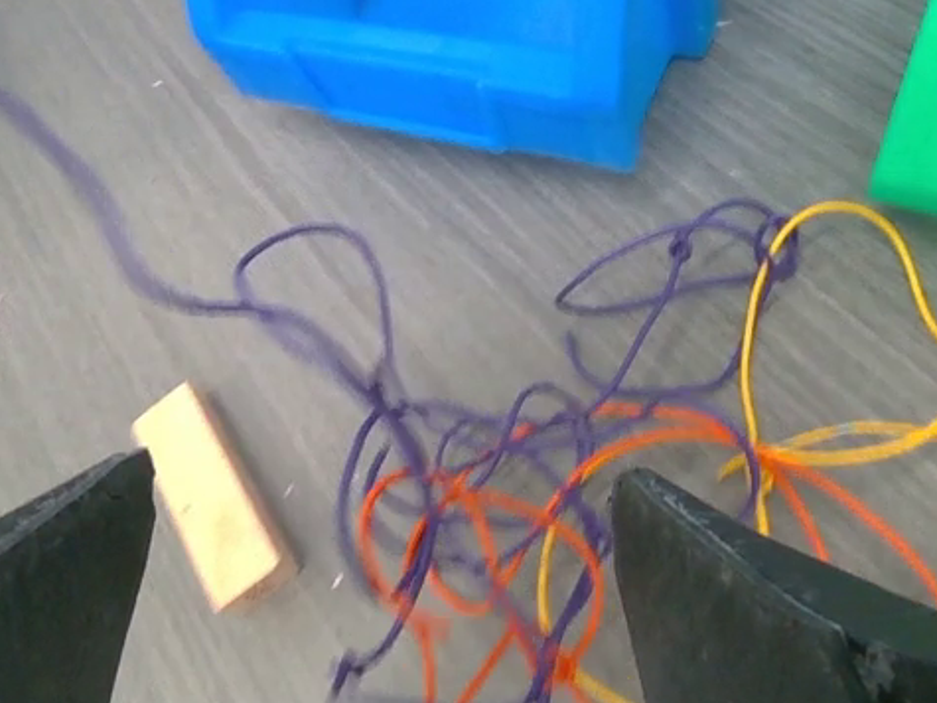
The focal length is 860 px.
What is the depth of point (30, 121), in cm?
39.5
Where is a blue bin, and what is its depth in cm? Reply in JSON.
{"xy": [521, 64], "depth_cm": 23.1}
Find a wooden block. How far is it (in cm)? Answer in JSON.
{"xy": [231, 538], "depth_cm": 25.8}
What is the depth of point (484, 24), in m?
0.31
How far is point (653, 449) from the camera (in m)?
0.24
